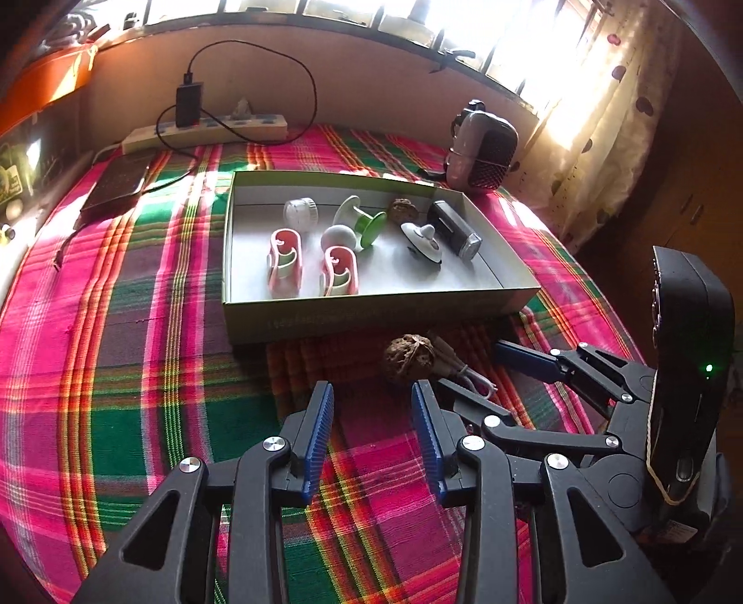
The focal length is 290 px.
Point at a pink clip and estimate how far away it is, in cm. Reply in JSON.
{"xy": [284, 254], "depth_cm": 18.6}
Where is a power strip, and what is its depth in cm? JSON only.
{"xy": [267, 127], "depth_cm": 32.4}
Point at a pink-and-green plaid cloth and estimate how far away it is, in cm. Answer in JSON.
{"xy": [125, 315], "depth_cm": 13.2}
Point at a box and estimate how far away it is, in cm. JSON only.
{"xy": [388, 298], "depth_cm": 15.6}
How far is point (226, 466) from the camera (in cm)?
7.1
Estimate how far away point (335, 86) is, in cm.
39.8
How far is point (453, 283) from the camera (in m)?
0.238
